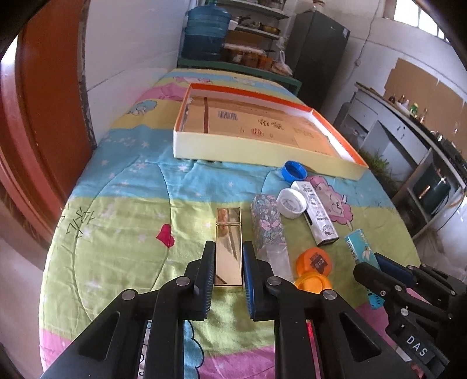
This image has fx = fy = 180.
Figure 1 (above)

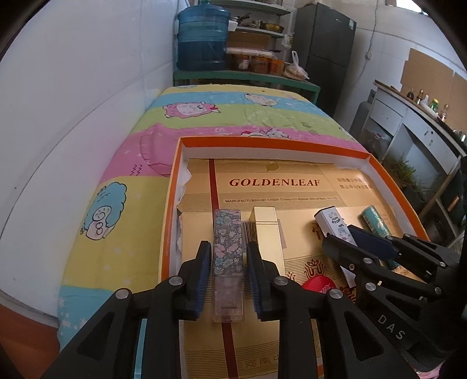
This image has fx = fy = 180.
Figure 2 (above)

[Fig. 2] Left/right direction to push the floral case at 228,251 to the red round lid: right.
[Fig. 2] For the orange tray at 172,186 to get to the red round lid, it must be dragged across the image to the right.
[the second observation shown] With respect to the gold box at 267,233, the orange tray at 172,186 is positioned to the left in the frame.
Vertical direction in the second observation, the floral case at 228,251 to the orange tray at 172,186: up.
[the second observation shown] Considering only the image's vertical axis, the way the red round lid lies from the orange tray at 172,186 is down.
